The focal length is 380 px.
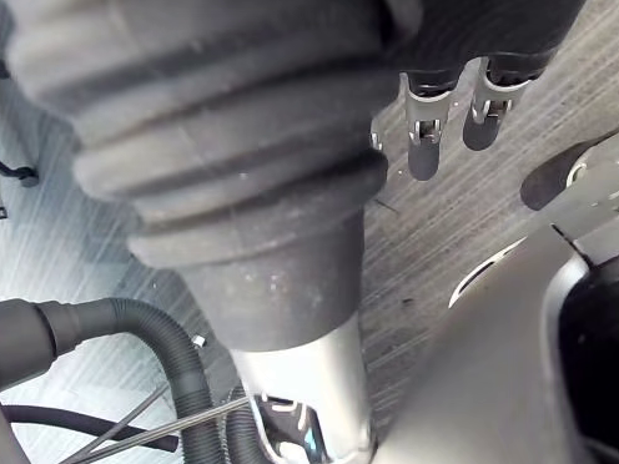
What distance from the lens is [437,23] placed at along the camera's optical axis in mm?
89

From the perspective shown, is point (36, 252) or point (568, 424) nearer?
point (568, 424)

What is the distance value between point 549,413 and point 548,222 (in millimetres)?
95

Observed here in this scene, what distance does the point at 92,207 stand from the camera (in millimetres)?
1135

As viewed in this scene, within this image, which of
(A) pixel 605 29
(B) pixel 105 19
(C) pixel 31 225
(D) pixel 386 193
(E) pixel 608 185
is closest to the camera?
(B) pixel 105 19

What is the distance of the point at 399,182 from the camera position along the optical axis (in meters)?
0.651

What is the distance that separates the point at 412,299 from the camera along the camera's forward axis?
0.669 m

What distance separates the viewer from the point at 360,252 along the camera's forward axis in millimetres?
64

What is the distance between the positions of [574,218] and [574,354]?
0.051 m

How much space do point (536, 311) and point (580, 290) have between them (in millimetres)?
25

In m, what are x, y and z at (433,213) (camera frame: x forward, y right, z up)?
(0.628, 0.209, 0.030)

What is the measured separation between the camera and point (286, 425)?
62mm

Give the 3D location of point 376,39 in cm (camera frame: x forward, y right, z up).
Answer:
(5.8, 1.0, 2.9)

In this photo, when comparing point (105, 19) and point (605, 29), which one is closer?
point (105, 19)

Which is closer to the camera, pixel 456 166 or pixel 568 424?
pixel 568 424

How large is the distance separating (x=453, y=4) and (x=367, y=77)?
44 millimetres

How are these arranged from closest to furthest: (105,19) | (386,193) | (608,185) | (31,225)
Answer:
1. (105,19)
2. (608,185)
3. (386,193)
4. (31,225)

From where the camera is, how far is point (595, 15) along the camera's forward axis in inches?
19.13

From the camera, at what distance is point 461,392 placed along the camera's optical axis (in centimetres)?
7.1

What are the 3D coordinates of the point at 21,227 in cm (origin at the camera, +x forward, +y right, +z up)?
(139.3, -102.2, 1.2)

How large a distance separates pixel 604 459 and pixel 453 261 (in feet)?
1.815

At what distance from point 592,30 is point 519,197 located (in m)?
0.226

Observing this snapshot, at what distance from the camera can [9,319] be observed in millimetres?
417
